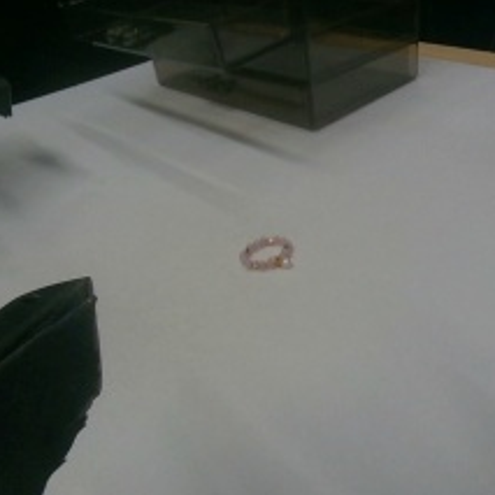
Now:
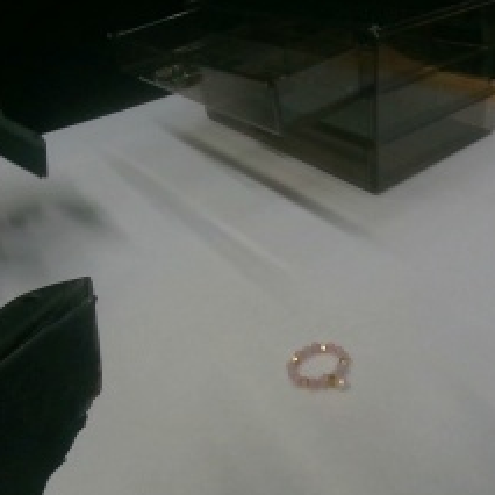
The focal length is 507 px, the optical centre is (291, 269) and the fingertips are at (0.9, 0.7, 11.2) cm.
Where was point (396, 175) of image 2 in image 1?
[331, 115]
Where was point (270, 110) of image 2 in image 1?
[211, 47]
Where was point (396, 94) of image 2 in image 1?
[325, 38]
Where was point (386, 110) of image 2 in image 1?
[317, 53]
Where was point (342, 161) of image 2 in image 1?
[282, 107]
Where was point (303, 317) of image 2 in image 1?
[253, 222]
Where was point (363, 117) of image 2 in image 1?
[297, 60]
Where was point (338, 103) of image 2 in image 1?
[274, 44]
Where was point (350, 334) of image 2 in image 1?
[294, 231]
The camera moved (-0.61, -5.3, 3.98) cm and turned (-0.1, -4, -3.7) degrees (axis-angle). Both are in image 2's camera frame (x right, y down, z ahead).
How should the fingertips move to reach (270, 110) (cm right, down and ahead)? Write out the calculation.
Same point in image 1: (211, 47)
Lens distortion: small
Corrected for the turn = (211, 47) rotated by (0.1, 4, 3.7) degrees = (261, 44)
Shift in y = 44 - 110 = -66 px
Pixels from centre = 44 - 269 = -225 px
Depth = (focal length * move down - pixels from centre * move ahead) / shift = (507 * (-5.3) - (-225) * 3.98) / (-66) = (-2687.1 - (-895.5)) / (-66) = -1791.6 / (-66) = 27.1 cm
Right of the camera = (x - centre x) * depth / focal length = (270 - 291) * 27.1 / 507 = -1.1 cm
Down from the camera = (y - centre y) * depth / focal length = (110 - 269) * 27.1 / 507 = -8.5 cm
From the fingertips = (right, down, depth) - fingertips = (-1.1, -8.5, 27.1) - (0.9, 0.7, 11.2) = (-2.0, -9.2, 15.9) cm
Would the fingertips close on that exact spot? no
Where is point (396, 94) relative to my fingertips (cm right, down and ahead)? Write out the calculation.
Same point in image 1: (325, 38)
Lens distortion: small
Corrected for the turn = (325, 38) rotated by (0.1, 4, 3.7) degrees = (376, 39)
Shift in y = 39 - 94 = -55 px
Pixels from centre = 39 - 269 = -230 px
Depth = (focal length * move down - pixels from centre * move ahead) / shift = (507 * (-5.3) - (-230) * 3.98) / (-55) = (-2687.1 - (-915.4)) / (-55) = -1771.7 / (-55) = 32.2 cm
Right of the camera = (x - centre x) * depth / focal length = (396 - 291) * 32.2 / 507 = 6.7 cm
Down from the camera = (y - centre y) * depth / focal length = (94 - 269) * 32.2 / 507 = -11.1 cm
From the fingertips = (right, down, depth) - fingertips = (6.7, -11.1, 32.2) - (0.9, 0.7, 11.2) = (5.8, -11.8, 21.0) cm
Would the fingertips close on that exact spot? no
